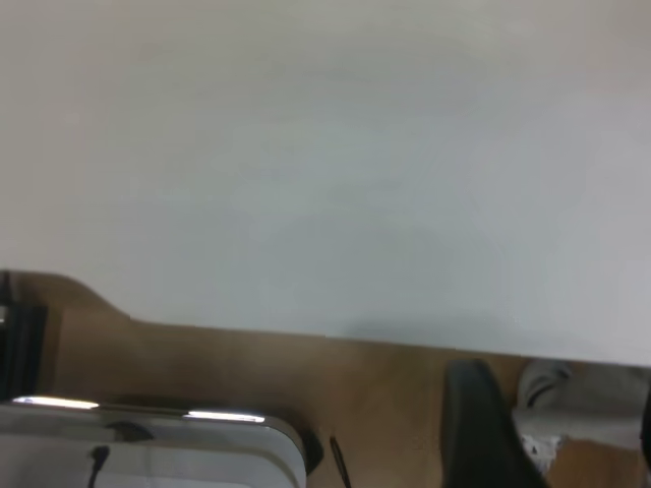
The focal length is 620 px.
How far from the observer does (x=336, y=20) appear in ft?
1.317

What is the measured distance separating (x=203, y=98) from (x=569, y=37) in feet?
0.780

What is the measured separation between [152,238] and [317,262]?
10.4 centimetres

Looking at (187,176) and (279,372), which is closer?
(187,176)

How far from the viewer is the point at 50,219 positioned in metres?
0.384

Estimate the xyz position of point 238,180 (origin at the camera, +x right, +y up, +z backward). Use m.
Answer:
(-0.051, 0.043, -0.389)

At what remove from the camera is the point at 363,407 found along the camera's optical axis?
1.226m

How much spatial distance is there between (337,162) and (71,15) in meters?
0.194

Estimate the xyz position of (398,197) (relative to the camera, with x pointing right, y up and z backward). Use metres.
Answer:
(0.049, 0.033, -0.389)

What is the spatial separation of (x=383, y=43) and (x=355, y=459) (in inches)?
39.11

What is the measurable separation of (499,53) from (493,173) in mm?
79

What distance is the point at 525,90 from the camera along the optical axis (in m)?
0.398

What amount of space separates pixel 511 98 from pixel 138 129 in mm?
237

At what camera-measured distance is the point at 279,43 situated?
1.309 feet

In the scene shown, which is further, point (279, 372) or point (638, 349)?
point (279, 372)

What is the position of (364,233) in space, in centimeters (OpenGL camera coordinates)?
(2.8, 1.0, -38.6)

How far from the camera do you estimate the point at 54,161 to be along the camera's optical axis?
38.8cm

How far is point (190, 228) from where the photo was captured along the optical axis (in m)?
0.385

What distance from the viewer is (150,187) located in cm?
38.7

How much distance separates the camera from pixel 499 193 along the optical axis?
15.37 inches

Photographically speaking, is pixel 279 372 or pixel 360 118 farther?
pixel 279 372
